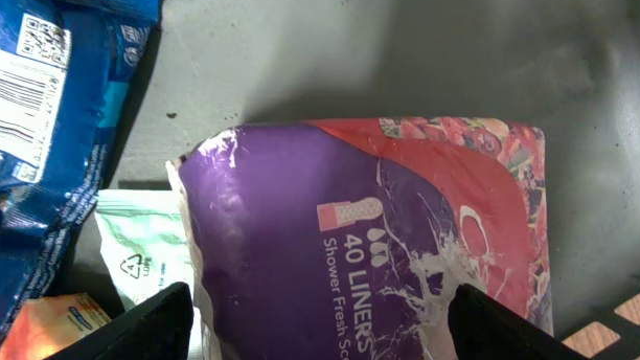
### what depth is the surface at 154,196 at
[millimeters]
136

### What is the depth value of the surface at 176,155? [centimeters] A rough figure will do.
14

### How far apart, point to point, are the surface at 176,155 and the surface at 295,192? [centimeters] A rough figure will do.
8

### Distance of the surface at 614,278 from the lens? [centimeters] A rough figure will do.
18

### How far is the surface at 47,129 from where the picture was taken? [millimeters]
111

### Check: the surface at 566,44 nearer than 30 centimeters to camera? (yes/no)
yes

